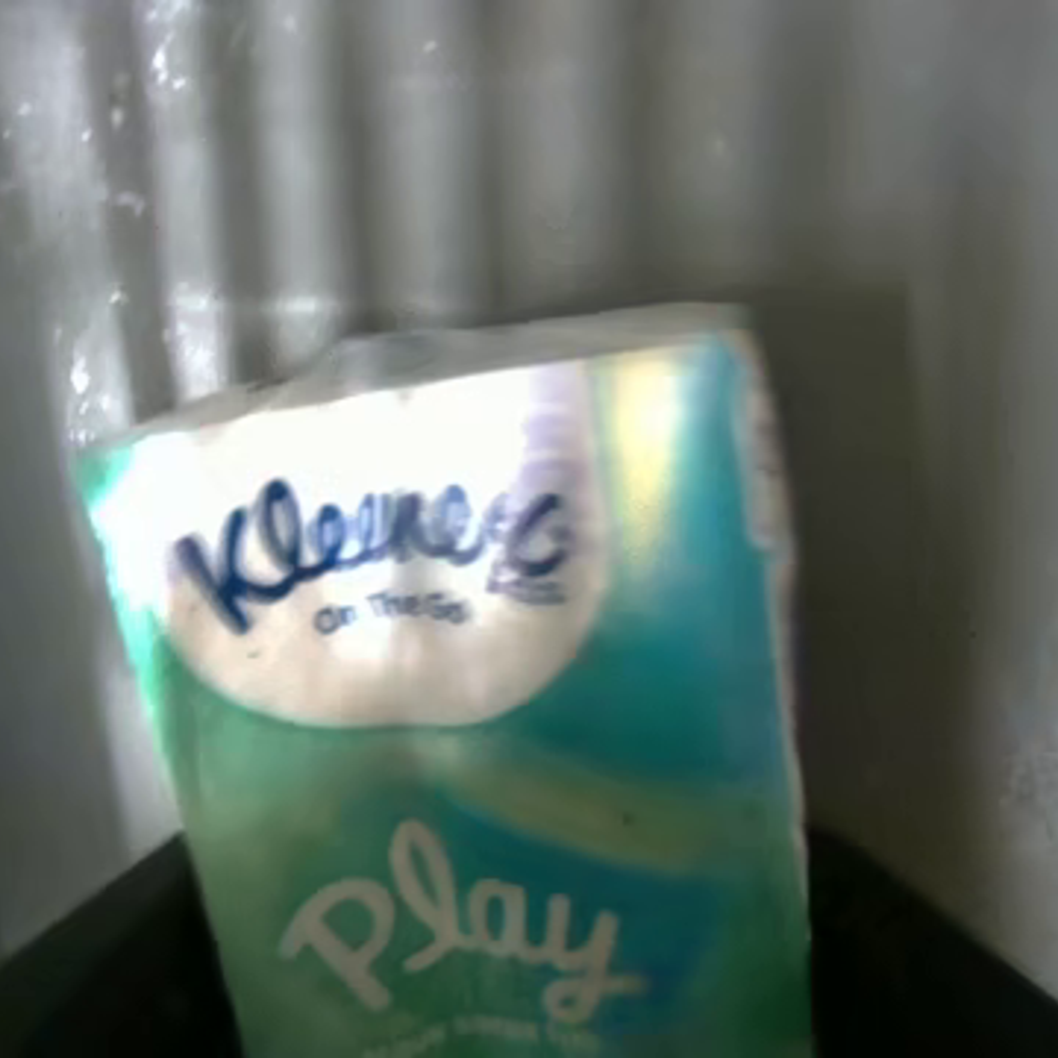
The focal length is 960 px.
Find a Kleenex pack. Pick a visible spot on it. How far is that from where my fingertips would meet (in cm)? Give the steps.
Where the fingertips would meet: at (522, 869), depth ≈ 9.5 cm
Kleenex pack: at (448, 548), depth ≈ 6.3 cm
Ahead = object depth − fingertip depth = 6.3 − 9.5 = -3.2 cm
Right of the fingertips ≈ -0.5 cm
Down from the fingertips ≈ -3.3 cm
Straight-line distance = √(ahead² + right² + down²) = √((-3.2)² + (-0.5)² + (-3.3)²) = 4.6 cm
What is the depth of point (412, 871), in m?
0.067
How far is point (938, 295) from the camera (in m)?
0.083
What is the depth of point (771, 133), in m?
0.082
